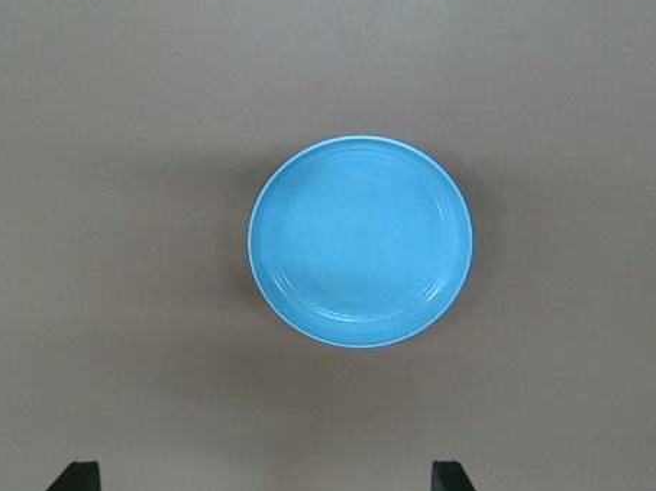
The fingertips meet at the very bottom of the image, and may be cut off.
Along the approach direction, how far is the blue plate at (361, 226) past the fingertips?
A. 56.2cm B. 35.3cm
B
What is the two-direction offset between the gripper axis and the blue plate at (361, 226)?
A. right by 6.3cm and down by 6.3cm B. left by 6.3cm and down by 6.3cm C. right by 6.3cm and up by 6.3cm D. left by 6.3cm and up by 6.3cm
C
